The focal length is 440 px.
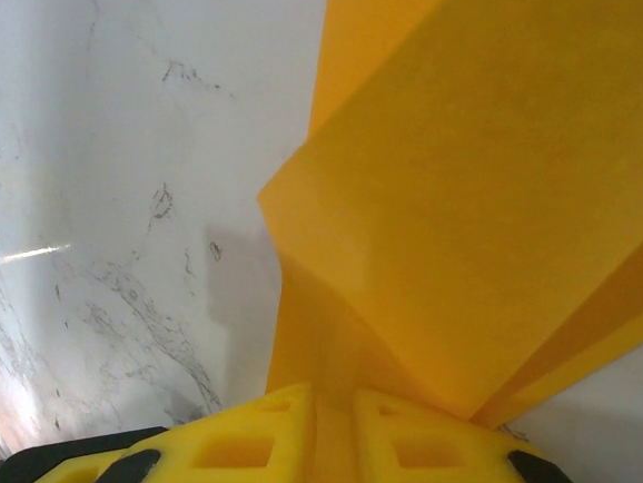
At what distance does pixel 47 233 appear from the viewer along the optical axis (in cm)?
20.1

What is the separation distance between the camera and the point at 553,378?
0.06 m

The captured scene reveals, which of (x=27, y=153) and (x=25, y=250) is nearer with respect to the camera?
(x=27, y=153)

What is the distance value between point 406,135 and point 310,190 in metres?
0.03

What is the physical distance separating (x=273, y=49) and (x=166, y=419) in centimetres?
13.4

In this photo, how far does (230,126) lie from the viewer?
10.2cm

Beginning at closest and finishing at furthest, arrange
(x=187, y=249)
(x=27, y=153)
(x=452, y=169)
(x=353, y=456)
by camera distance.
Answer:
(x=452, y=169) < (x=353, y=456) < (x=187, y=249) < (x=27, y=153)

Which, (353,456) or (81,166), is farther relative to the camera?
(81,166)

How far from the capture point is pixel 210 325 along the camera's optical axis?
12.7cm

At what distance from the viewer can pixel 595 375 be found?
0.06 m

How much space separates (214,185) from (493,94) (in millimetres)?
73

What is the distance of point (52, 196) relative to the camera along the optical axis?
0.19 metres

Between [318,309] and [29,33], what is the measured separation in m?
0.16

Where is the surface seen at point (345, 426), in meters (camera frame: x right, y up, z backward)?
(0.005, -0.040, -0.094)

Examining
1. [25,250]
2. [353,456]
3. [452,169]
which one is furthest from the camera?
[25,250]

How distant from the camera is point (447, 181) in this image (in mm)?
67

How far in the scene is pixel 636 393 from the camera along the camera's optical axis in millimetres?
58

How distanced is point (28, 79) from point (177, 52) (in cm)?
10.8

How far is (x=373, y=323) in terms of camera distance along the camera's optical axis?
0.08 metres

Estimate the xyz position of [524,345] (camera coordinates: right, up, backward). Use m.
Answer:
(0.031, -0.016, -0.065)

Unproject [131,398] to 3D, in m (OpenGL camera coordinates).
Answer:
(-0.076, -0.064, -0.178)

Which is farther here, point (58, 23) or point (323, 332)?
point (58, 23)

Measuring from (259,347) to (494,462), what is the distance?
6.6cm
